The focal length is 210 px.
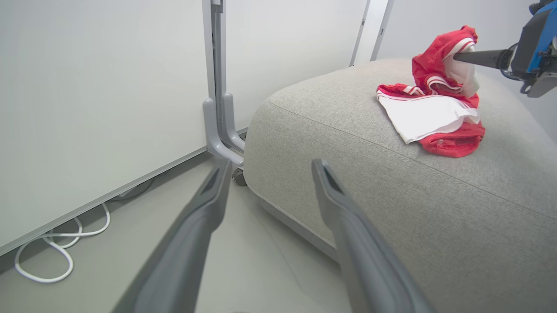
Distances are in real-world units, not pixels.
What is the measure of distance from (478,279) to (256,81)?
0.76m

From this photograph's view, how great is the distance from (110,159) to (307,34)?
33.50 inches

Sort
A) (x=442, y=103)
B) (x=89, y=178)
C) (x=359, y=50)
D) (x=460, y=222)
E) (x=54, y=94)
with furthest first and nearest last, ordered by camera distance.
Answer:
1. (x=359, y=50)
2. (x=89, y=178)
3. (x=54, y=94)
4. (x=442, y=103)
5. (x=460, y=222)

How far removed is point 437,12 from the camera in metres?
1.02

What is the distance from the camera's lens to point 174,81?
1.766ft

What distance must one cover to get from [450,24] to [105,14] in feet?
4.51

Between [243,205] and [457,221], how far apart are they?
0.50 m

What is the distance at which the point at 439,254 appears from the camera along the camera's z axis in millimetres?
279

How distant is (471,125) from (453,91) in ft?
0.28

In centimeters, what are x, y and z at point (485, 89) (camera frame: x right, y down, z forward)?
(54.0, -16.1, 53.1)

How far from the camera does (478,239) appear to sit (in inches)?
9.70

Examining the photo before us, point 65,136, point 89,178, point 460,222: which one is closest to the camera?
point 460,222

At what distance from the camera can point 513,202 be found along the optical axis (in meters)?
0.23

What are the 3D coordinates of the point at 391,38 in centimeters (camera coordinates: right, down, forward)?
(65.9, -65.8, 122.3)

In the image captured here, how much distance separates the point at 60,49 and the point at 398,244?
2.109ft

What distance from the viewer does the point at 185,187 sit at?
66.3cm

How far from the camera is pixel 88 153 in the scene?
0.44 m

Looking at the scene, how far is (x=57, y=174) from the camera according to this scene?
1.348ft

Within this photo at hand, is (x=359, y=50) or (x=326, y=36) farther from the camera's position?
(x=359, y=50)

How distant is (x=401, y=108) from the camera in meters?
0.34

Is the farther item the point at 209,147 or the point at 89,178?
the point at 209,147

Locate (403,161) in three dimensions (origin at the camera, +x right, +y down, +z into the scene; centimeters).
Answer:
(17.2, 1.6, 29.2)

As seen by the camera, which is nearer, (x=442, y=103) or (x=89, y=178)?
(x=442, y=103)
